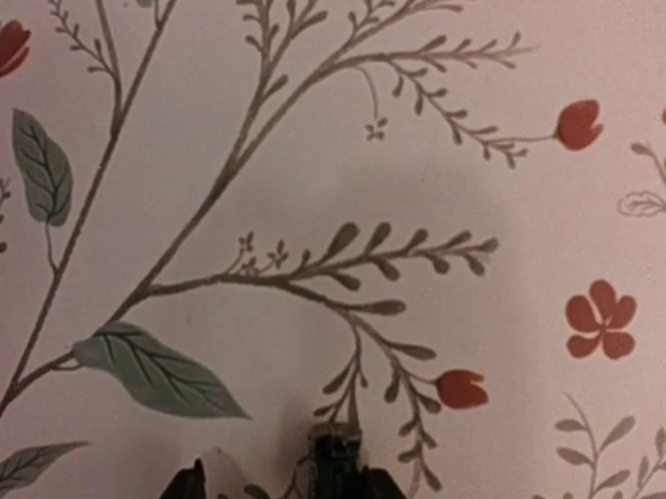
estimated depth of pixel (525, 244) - 3.8 inches
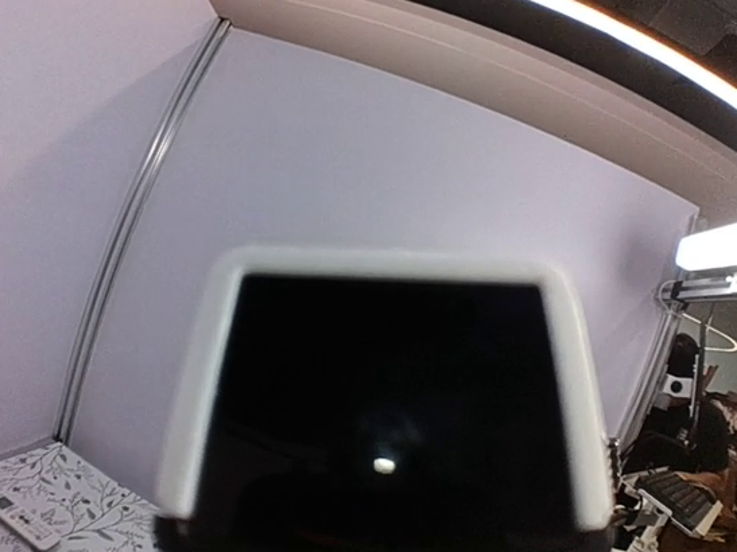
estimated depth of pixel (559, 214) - 30.6 inches
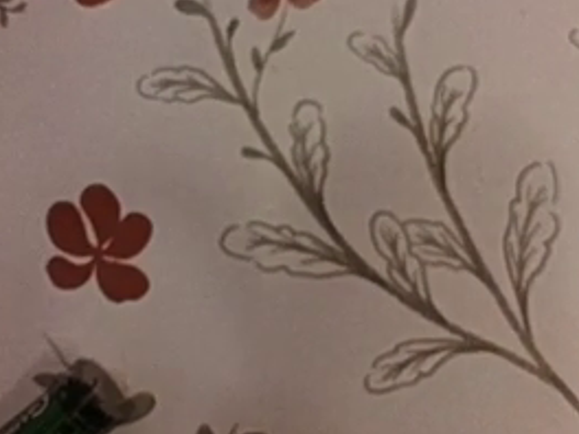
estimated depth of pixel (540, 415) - 3.8 inches
